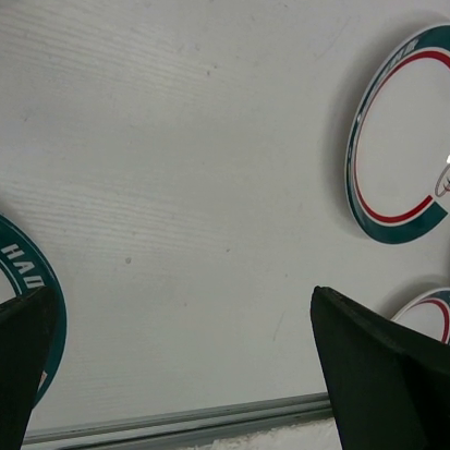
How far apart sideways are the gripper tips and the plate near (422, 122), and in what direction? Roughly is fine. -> right 22cm
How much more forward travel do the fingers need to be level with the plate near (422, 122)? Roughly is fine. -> approximately 27cm
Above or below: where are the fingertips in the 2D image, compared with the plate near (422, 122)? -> below
